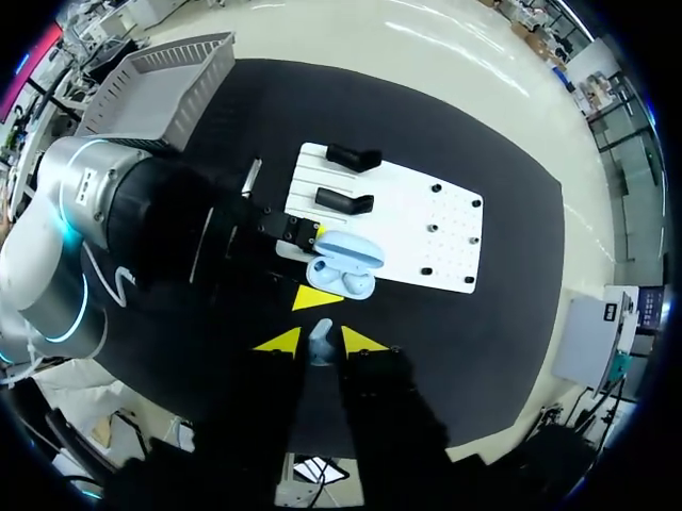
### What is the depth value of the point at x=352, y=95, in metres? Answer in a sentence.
The camera is separated from the point at x=352, y=95 by 0.305 metres.

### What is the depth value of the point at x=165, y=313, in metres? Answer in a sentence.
The camera is separated from the point at x=165, y=313 by 0.255 metres.

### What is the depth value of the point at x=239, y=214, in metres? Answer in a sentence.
The camera is separated from the point at x=239, y=214 by 0.152 metres.

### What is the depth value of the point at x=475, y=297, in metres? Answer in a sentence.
The camera is separated from the point at x=475, y=297 by 0.298 metres.

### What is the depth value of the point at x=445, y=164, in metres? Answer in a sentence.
The camera is separated from the point at x=445, y=164 by 0.308 metres.

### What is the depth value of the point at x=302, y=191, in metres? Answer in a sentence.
The camera is separated from the point at x=302, y=191 by 0.280 metres.

